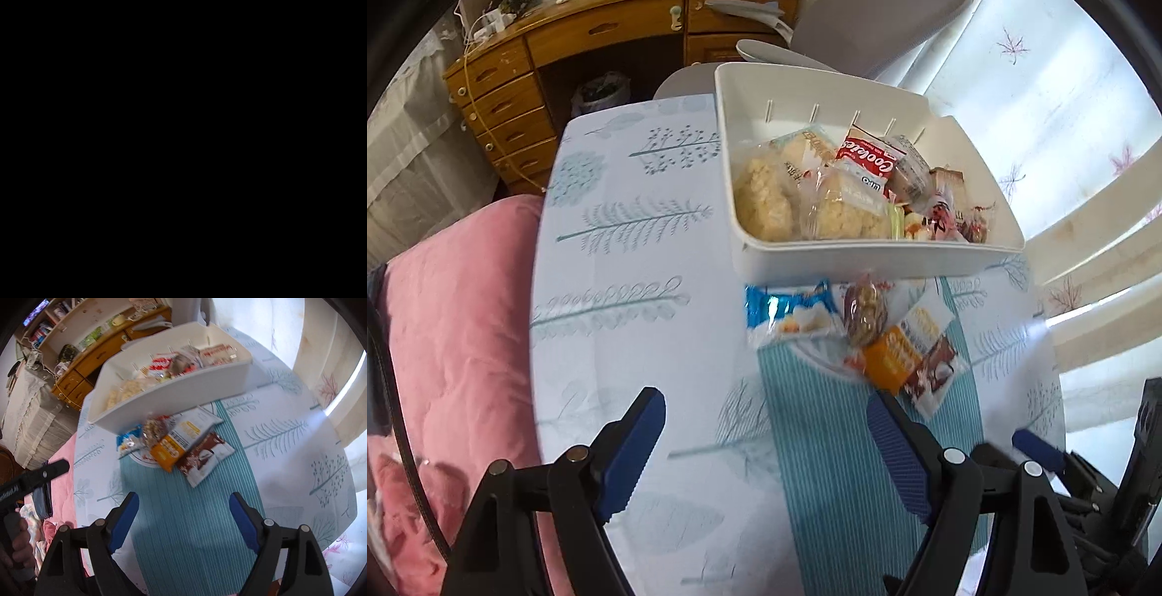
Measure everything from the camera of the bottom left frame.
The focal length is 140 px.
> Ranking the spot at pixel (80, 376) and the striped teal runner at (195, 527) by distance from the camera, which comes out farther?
The spot at pixel (80, 376) is farther.
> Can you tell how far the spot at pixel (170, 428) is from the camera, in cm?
That's 25.3 cm.
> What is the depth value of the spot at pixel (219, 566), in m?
The camera is 0.161 m from the spot at pixel (219, 566).
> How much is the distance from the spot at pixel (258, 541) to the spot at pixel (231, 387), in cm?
Roughly 22.8 cm.
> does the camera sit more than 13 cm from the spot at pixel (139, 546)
yes
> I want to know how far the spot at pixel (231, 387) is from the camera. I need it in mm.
Close to 212 mm.
